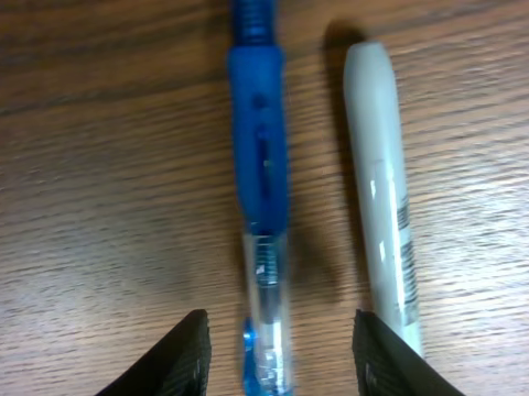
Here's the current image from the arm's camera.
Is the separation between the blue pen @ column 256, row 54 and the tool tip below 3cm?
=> No
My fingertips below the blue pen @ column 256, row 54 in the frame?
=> Yes
